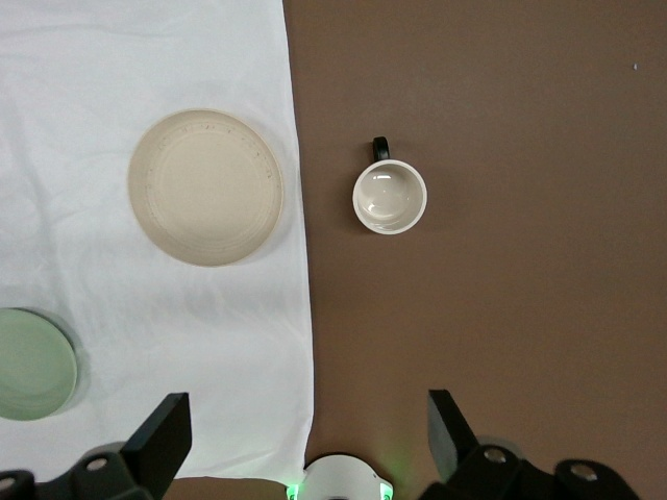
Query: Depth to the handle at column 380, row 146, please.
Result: ~556 mm
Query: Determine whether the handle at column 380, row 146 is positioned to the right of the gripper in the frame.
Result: yes
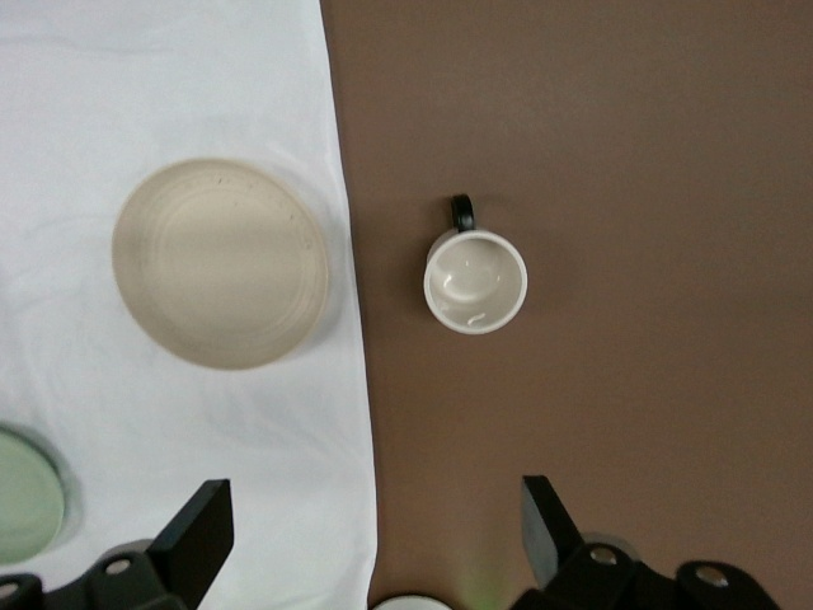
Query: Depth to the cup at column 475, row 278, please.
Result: ~545 mm
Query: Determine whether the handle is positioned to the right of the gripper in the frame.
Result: yes
